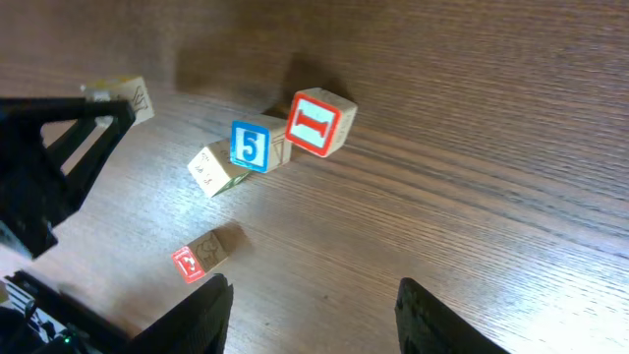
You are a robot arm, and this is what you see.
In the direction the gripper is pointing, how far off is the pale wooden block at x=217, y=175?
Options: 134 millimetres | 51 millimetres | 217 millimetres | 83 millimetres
134 millimetres
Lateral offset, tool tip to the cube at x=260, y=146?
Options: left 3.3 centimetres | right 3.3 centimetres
left 3.3 centimetres
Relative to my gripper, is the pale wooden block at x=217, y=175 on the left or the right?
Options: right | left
left
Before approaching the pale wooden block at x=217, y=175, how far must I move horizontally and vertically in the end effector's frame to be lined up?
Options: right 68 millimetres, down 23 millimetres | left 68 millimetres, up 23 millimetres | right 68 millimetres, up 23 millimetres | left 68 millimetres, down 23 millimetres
left 68 millimetres, down 23 millimetres
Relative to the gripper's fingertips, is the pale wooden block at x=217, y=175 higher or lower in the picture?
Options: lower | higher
higher
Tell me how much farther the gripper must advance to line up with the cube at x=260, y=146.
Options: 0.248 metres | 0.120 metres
0.120 metres
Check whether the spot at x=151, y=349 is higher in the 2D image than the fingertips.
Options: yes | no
no
